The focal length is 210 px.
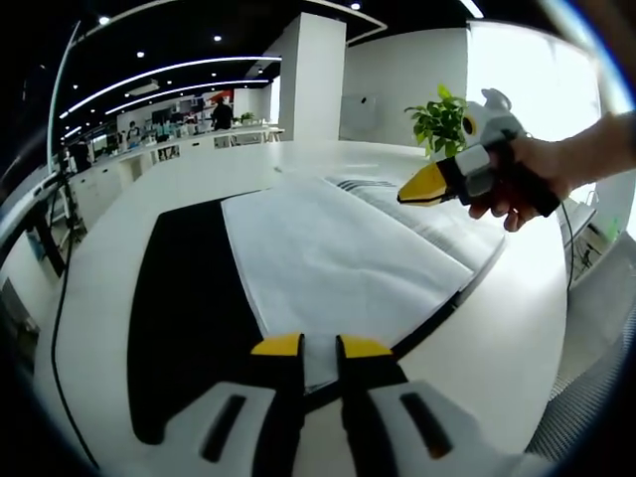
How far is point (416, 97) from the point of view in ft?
7.108

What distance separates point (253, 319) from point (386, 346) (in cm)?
9.1

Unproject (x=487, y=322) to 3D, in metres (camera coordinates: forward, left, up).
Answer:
(0.126, -0.144, -0.072)

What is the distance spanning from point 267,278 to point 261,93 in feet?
23.941

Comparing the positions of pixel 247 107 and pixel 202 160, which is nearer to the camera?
pixel 202 160

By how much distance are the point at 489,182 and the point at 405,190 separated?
3.52 inches

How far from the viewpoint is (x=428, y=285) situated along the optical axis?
158 mm

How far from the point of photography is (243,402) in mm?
46

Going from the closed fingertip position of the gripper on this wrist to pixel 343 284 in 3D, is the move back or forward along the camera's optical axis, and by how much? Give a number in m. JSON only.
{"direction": "forward", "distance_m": 0.047}

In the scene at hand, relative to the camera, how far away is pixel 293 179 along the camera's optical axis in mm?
406

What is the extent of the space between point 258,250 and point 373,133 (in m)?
3.421

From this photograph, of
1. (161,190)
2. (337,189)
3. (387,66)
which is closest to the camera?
(337,189)

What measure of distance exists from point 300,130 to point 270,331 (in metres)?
2.907

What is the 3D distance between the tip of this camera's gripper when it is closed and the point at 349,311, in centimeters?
3.1

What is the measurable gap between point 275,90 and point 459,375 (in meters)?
7.108

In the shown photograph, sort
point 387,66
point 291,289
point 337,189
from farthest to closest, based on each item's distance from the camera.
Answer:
point 387,66
point 337,189
point 291,289

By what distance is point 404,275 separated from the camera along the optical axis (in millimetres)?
169

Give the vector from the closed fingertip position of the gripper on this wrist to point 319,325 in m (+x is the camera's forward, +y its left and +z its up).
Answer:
(0.016, 0.004, 0.001)

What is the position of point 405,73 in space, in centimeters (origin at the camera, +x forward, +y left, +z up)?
(213.7, -123.9, 240.5)

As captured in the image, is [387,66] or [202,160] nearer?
[202,160]

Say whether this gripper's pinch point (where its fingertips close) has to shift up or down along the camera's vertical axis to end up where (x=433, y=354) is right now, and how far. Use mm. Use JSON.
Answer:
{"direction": "down", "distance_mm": 20}

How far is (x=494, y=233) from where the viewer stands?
23.9 cm

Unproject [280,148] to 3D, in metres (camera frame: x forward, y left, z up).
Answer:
(0.769, 0.158, 0.358)

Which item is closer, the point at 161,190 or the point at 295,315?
the point at 295,315

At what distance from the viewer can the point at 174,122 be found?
142.22 inches

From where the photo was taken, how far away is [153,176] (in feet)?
1.614

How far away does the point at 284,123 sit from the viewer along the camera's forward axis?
2.686 m
